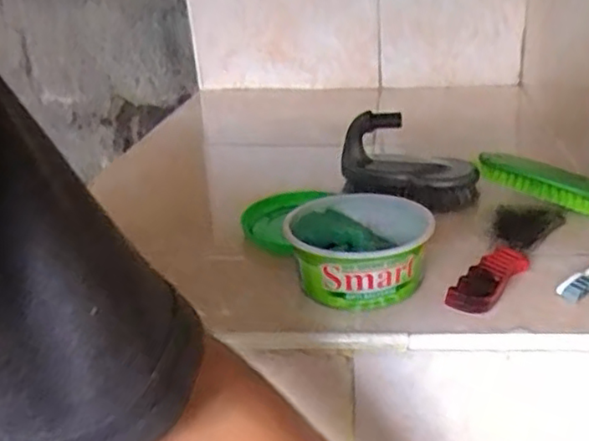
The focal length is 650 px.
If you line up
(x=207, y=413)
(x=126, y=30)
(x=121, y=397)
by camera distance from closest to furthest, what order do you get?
(x=121, y=397)
(x=207, y=413)
(x=126, y=30)

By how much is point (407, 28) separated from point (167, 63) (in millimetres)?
428

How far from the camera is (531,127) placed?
1.03 meters

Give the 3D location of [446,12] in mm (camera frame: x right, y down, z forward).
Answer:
(259, -354, 1087)

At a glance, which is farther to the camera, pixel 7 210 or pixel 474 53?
pixel 474 53

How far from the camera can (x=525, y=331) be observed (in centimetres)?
42.8

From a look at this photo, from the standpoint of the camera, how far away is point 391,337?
0.44 m

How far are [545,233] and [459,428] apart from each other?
20.9cm

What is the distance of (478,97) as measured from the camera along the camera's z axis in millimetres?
1086

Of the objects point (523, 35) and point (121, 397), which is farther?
point (523, 35)

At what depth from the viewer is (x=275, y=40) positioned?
1.15 m

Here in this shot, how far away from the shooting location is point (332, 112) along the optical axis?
115.6 cm

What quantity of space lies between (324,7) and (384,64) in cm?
14.1

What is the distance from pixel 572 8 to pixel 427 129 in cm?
30.8

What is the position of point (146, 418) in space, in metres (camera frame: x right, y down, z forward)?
(-0.053, 0.072, 0.245)

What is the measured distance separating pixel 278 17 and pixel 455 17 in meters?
0.30

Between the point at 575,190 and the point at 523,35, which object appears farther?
the point at 523,35

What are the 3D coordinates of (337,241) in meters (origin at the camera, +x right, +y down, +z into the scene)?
(0.033, 0.016, 0.487)

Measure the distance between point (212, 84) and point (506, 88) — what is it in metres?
0.51

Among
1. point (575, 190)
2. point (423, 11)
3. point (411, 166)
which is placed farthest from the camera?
point (423, 11)

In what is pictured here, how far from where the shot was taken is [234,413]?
29.4cm

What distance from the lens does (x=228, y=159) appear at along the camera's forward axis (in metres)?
1.22

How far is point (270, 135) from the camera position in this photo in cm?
118.5
